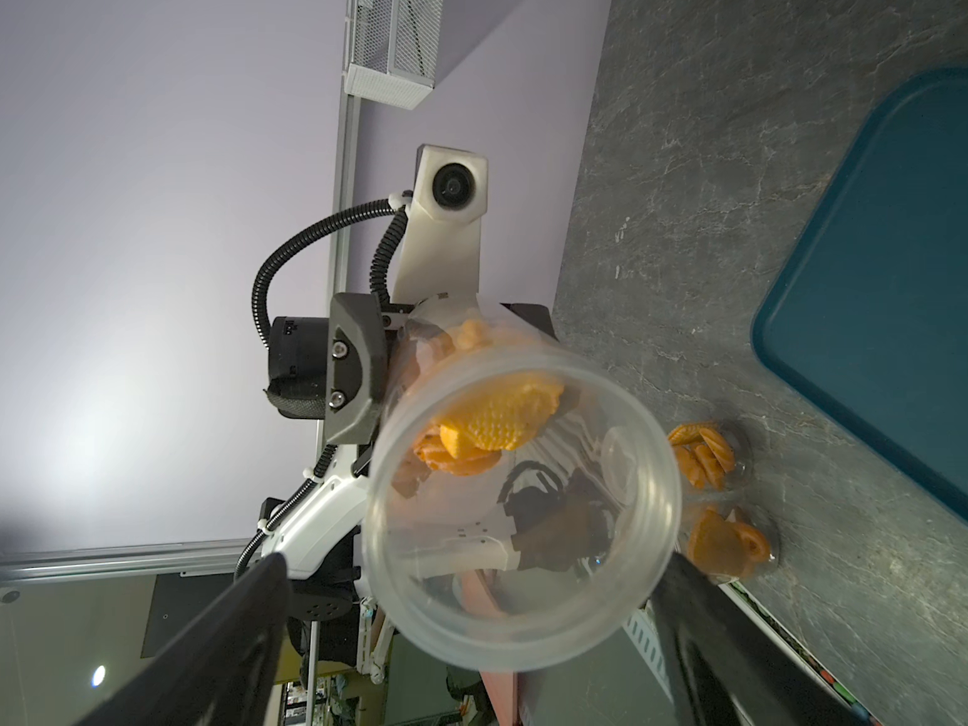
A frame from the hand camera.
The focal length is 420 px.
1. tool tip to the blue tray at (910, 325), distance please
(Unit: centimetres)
36.0
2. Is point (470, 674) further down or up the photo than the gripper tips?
down
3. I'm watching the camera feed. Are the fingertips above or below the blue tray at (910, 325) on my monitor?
below
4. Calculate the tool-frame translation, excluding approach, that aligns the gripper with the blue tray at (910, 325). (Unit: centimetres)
29.8 right; 3.2 down
